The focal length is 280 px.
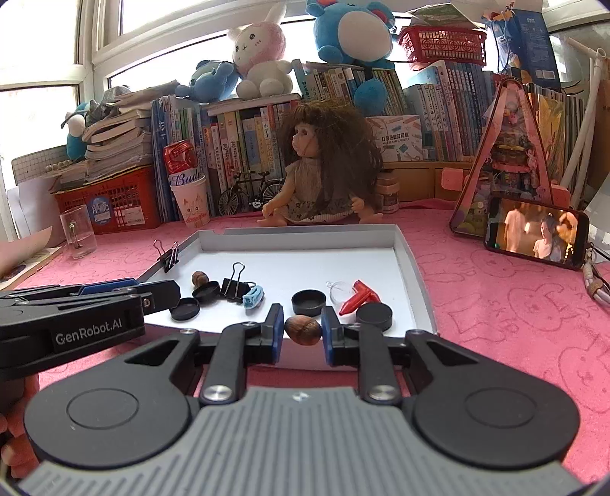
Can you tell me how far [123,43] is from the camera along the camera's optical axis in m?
0.623

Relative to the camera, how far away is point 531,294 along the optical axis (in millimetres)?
235

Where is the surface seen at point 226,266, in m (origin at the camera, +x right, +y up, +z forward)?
(-0.102, -0.031, 0.377)

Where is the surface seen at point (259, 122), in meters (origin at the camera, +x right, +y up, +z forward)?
(-0.092, 0.264, 0.581)

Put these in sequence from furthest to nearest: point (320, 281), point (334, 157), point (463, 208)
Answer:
point (334, 157) → point (463, 208) → point (320, 281)

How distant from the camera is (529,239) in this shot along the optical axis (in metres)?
0.298

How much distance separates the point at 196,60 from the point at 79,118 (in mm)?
383

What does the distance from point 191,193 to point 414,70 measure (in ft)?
1.905

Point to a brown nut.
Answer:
[303,331]

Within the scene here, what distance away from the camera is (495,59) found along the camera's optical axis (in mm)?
486

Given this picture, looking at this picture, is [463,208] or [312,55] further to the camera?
[312,55]

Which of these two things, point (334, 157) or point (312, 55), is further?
point (312, 55)

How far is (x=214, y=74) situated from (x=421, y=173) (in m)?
0.513

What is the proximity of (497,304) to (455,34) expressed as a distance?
593 millimetres

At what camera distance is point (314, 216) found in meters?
0.515

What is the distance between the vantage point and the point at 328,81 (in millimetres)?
555

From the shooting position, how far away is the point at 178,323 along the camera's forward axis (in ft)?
0.863

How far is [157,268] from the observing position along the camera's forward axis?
1.069 ft
